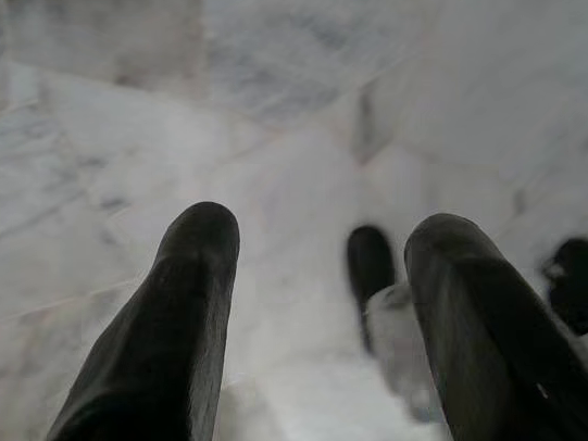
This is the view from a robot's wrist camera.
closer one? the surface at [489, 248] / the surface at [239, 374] the surface at [489, 248]
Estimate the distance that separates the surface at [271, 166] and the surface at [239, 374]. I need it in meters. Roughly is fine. approximately 0.32 metres
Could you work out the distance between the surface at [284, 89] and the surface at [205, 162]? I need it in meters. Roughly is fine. approximately 0.16 metres
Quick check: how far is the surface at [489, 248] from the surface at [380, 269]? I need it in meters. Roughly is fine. approximately 0.55 metres
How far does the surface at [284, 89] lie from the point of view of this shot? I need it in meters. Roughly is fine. approximately 0.64 metres
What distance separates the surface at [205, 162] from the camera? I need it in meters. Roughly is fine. approximately 0.66 metres
